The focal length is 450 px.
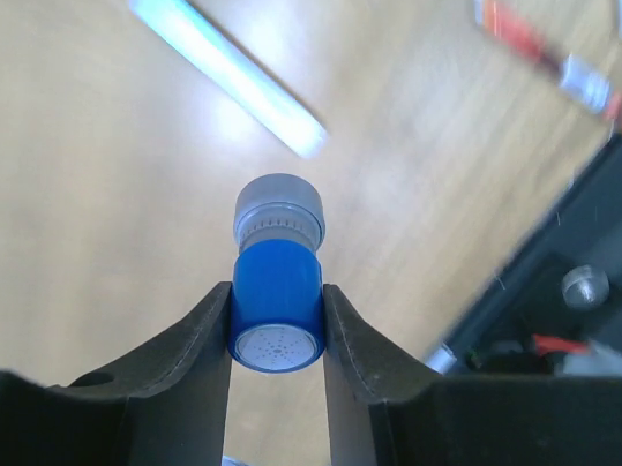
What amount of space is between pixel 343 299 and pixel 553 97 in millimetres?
217

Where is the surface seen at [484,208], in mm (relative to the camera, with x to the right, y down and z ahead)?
(115, -17, 303)

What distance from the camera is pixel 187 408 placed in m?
0.072

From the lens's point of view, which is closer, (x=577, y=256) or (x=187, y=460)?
(x=187, y=460)

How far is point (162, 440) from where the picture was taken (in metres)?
0.059

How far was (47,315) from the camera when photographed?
1.247 feet

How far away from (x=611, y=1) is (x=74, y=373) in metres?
0.487

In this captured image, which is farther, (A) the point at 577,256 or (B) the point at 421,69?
(A) the point at 577,256

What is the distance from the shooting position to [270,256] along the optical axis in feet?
0.440

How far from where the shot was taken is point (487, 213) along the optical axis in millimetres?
305

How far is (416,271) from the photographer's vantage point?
331 millimetres

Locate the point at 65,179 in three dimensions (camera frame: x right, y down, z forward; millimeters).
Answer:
(-175, -38, 316)

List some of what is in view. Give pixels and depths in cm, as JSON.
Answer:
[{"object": "small blue-capped bottle", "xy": [277, 310], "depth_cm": 11.9}]

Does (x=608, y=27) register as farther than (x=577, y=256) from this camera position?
No

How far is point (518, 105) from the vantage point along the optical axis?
10.63 inches

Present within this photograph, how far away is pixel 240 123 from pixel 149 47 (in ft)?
0.229

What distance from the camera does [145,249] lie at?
1.113ft

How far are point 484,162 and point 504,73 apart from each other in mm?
54
